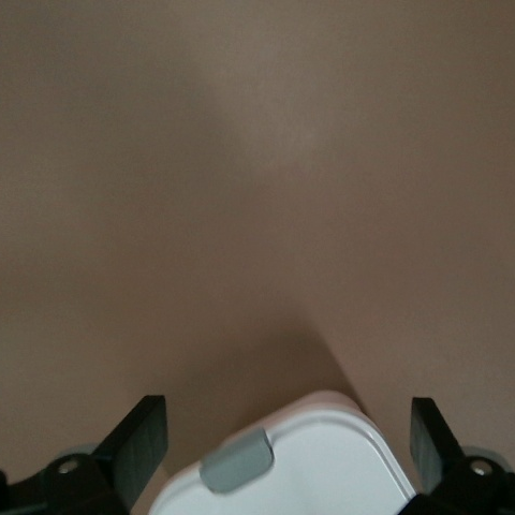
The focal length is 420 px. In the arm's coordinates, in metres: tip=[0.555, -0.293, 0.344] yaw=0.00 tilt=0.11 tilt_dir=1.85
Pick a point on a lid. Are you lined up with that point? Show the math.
Lid: pixel (322, 460)
Where the gripper would land: (316, 317)
Offset right in the picture ≈ 0.009 m
Offset up in the picture ≈ -0.106 m
Picture right, in the arm's axes = (cos(yaw), sin(yaw)) = (cos(0.00), sin(0.00)) = (1.000, 0.000)
Picture up, in the arm's axes = (-sin(yaw), cos(yaw)) = (0.000, 1.000)
Move = offset right * picture right + offset up * picture up = 0.009 * (1.000, 0.000) + (-0.106) * (0.000, 1.000) = (0.009, -0.106) m
New position = tip + move = (0.555, -0.293) + (0.009, -0.106) = (0.564, -0.399) m
Length of the move = sqrt(0.009^2 + (-0.106)^2) = 0.106 m
Lined up (within 0.02 m)? 0.106 >= 0.02, so no
